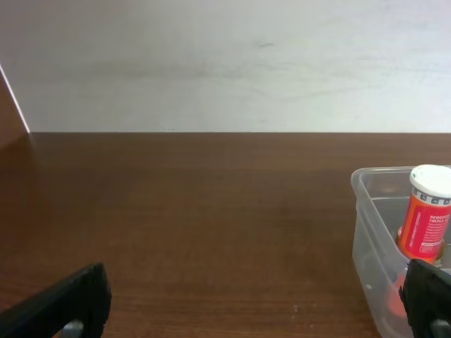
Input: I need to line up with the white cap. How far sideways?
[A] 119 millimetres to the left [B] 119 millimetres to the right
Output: [B] 119 millimetres to the right
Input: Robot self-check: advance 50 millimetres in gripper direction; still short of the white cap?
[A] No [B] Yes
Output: [B] Yes
